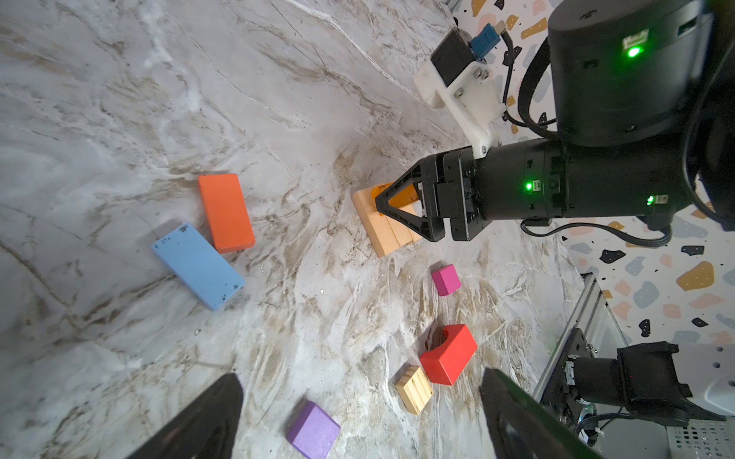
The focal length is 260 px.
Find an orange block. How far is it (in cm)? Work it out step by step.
Location: (233, 236)
Opposite edges: (218, 174), (236, 250)
Span in pixels = √((236 - 218)² + (250 - 174)²) = 78 px
Real span ≈ 6.2 cm
Distance = focal length × real span / span in pixels = 260 × 6.2 / 78 = 20.7 cm
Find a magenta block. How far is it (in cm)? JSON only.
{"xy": [445, 278], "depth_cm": 32.8}
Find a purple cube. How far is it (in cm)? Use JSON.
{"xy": [315, 431], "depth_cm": 20.1}
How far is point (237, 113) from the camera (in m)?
0.258
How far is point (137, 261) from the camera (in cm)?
18.6
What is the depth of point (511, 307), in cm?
42.1
